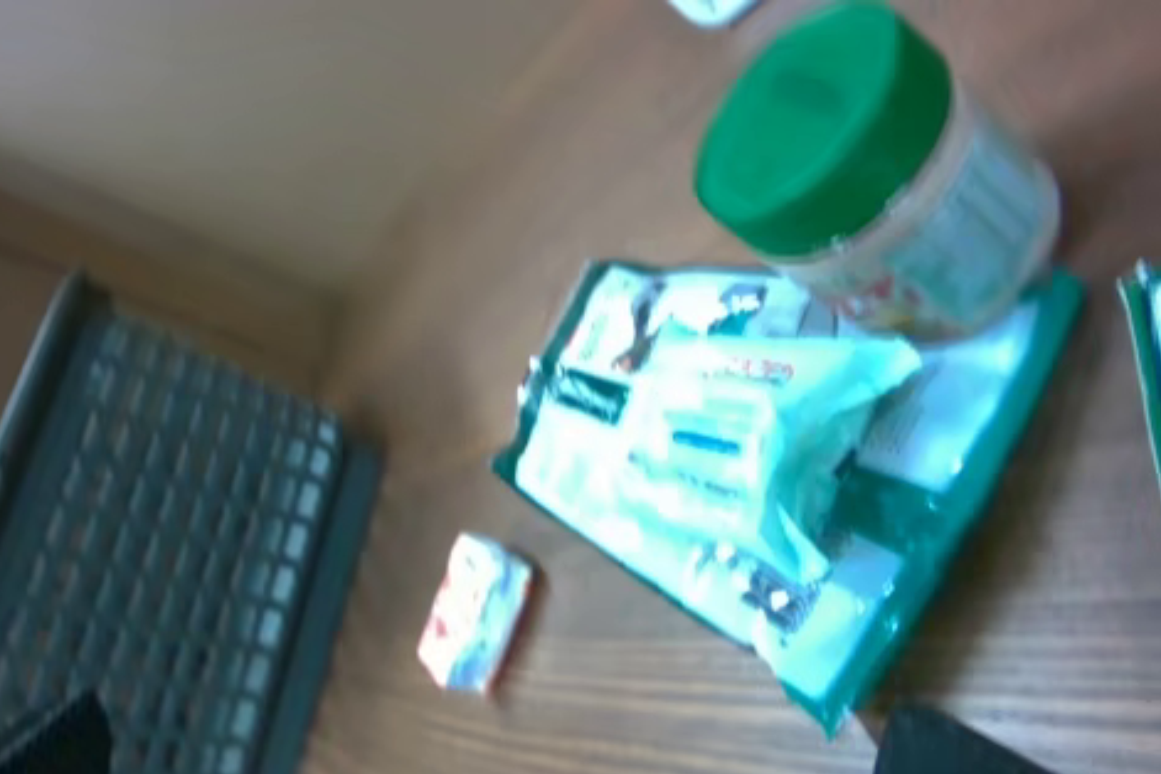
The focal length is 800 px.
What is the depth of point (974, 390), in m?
0.222
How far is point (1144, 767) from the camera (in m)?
0.168
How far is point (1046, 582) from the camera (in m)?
0.197
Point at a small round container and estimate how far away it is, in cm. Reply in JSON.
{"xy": [871, 181], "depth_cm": 18.8}
